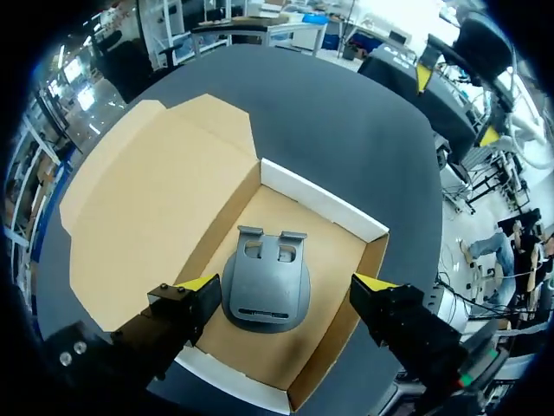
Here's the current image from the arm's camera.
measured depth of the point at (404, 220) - 21 centimetres
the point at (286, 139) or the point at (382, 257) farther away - the point at (286, 139)
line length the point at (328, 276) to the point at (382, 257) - 6 centimetres
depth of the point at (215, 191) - 15 centimetres
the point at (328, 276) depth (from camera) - 17 centimetres
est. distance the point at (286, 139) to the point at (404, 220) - 20 centimetres
